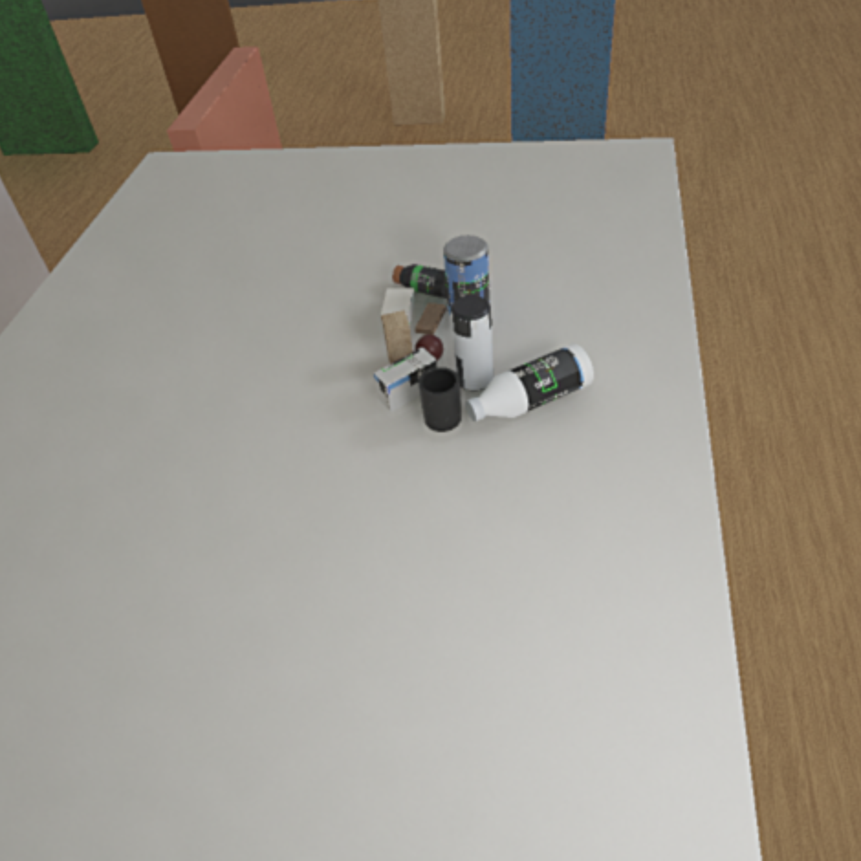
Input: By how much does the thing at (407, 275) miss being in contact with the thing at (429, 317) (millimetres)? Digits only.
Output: 14
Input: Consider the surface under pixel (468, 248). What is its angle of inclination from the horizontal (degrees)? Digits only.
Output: 2
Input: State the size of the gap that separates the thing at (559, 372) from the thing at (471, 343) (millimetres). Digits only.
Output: 22
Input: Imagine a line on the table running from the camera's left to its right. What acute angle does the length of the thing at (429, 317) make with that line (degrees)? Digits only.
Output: 72
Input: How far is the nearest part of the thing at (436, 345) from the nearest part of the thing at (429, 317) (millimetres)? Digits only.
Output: 36
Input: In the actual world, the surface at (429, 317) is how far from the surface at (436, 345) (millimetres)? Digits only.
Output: 103
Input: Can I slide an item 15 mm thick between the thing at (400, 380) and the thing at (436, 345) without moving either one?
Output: No.
